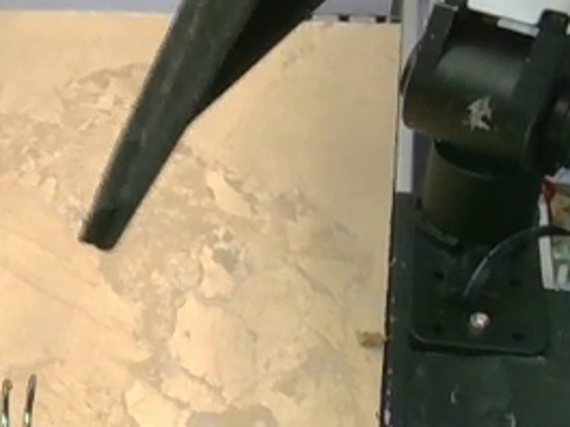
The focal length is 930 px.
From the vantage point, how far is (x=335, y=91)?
0.709 m

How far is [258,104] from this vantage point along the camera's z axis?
27.36 inches

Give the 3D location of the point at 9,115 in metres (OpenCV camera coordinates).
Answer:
(-0.207, -0.075, 0.682)

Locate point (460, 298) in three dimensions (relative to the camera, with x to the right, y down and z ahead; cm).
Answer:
(9.4, 4.8, 54.5)

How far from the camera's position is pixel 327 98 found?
702mm

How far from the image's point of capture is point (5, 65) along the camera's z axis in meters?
0.732

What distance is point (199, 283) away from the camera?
56.0 cm

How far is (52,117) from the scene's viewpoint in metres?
0.680

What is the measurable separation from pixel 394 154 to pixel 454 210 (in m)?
0.120

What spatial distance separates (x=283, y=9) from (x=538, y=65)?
13.11 inches

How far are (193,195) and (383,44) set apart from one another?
0.726 ft

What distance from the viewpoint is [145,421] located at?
48.3 centimetres

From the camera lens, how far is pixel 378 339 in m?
0.535

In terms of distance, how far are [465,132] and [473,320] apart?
10.7 cm

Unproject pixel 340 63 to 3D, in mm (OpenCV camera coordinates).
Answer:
(36, -111, 734)

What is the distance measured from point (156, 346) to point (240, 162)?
170mm

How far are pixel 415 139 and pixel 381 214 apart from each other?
0.076 m

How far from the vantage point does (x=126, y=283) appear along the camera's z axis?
558mm
